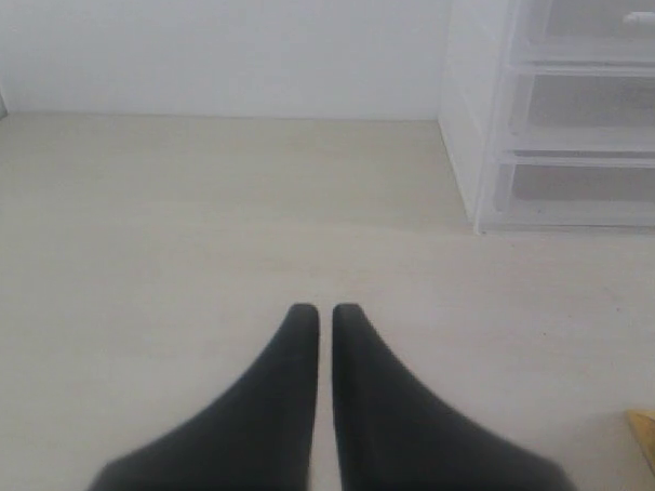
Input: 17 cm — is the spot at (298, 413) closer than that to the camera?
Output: Yes
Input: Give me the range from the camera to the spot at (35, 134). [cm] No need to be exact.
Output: 65 cm
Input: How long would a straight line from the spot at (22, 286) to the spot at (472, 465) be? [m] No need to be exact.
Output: 0.44 m
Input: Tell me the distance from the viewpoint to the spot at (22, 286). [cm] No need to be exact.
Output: 42 cm
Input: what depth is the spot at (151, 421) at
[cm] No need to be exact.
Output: 32 cm
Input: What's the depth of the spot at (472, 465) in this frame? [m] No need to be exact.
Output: 0.06 m
